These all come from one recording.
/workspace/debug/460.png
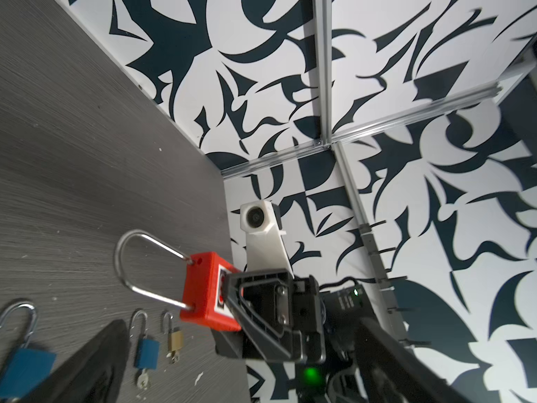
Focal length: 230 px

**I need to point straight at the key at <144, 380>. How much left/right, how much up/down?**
Left: 136 mm / down: 284 mm

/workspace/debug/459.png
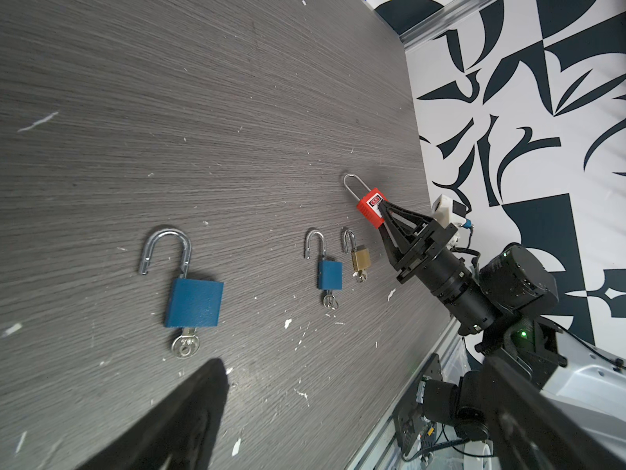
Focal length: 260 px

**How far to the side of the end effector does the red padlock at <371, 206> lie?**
Right: 36 mm

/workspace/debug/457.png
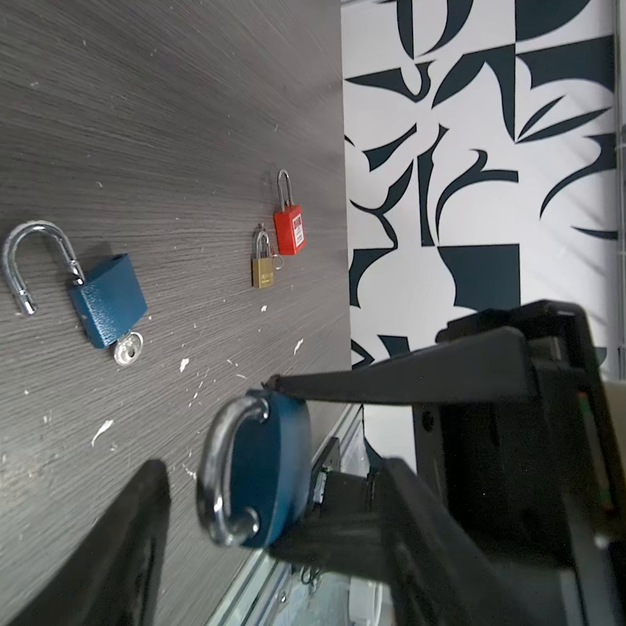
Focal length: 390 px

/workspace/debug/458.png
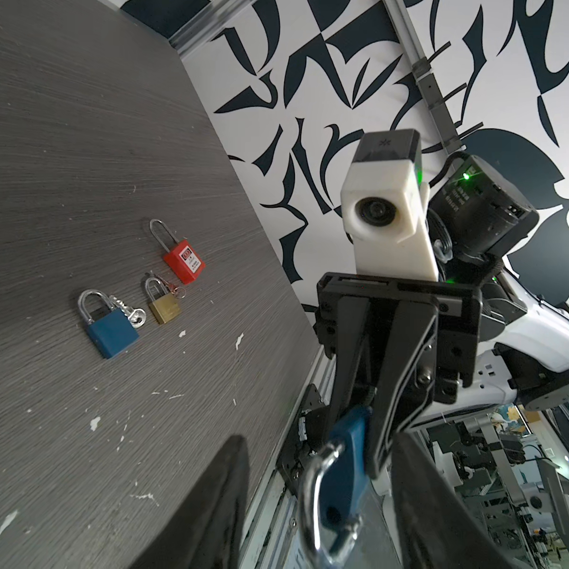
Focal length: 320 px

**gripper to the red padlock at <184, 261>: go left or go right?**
Left

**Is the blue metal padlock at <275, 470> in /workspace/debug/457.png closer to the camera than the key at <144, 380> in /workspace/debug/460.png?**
Yes

